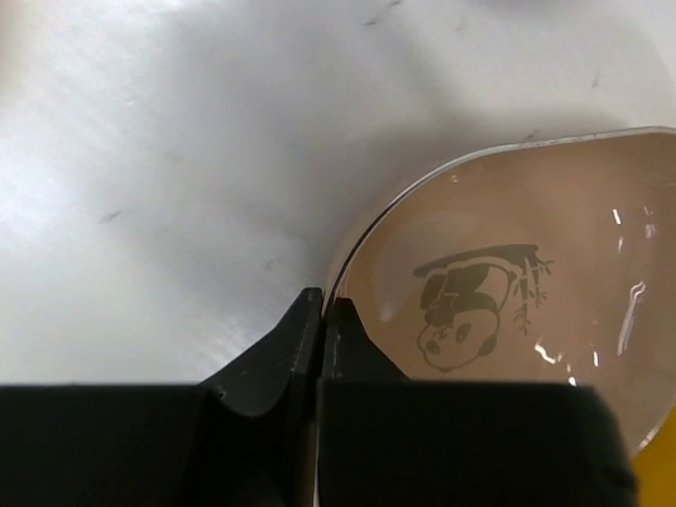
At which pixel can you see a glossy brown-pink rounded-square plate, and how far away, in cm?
(536,282), 18.6 cm

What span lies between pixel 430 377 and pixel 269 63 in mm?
124

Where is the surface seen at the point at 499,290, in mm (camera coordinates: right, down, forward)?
(60, 14, 184)

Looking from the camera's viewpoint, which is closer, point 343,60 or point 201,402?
point 201,402

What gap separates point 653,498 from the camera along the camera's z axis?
18.8cm

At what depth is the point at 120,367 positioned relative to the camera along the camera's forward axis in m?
0.17

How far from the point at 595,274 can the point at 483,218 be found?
0.06 meters

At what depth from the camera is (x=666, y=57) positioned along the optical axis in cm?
16.7

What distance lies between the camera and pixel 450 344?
0.19 m

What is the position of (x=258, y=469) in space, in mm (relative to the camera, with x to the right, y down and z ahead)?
(-9, 23, 54)

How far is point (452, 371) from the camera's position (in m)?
0.19

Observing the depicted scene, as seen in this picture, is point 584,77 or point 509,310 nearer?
point 584,77

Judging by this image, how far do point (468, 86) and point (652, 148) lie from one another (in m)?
0.07

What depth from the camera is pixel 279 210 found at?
0.16m

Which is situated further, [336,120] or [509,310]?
[509,310]

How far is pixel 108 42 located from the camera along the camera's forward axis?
137 mm

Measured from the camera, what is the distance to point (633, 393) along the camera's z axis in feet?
0.65
